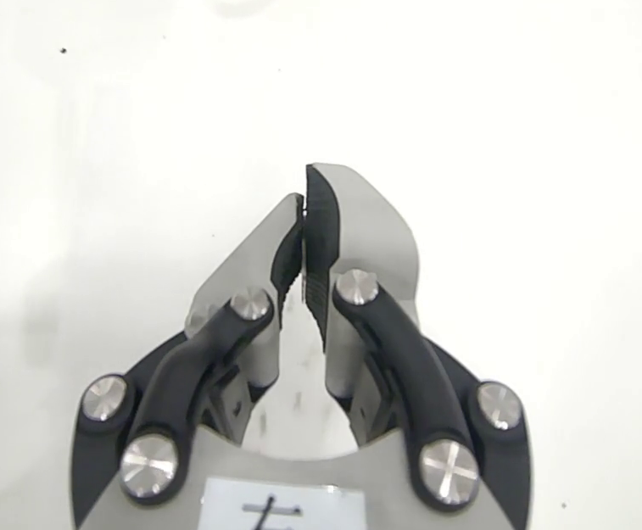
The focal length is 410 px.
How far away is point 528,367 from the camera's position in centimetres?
19.8

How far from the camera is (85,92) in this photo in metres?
0.150

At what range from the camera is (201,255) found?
0.160 m

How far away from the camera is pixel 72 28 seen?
0.486ft

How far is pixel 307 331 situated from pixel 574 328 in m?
0.130

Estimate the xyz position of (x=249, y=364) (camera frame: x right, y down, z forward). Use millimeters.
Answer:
(-14, 20, 87)

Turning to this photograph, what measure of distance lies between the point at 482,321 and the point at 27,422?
187mm

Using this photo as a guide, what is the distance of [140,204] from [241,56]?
80 millimetres

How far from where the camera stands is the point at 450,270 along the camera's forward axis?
7.43 inches

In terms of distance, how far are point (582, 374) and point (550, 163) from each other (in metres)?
0.102

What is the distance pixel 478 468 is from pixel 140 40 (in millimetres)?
184

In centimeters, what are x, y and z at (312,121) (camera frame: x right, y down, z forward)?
(-0.1, -6.4, 17.4)

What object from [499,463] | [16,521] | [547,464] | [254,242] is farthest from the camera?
[547,464]

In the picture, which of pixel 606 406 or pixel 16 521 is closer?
pixel 16 521

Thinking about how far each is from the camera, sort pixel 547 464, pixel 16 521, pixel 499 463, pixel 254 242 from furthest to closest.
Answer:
1. pixel 547 464
2. pixel 16 521
3. pixel 254 242
4. pixel 499 463

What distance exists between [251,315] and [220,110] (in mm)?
113

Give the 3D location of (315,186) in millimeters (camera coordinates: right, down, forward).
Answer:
(0, -23, 115)

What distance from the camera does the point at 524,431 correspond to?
0.242 feet

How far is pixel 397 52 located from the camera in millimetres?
186

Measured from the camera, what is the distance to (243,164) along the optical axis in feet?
0.542

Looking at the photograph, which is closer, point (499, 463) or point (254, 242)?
point (499, 463)

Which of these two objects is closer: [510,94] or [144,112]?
[144,112]

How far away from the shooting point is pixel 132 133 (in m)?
0.154
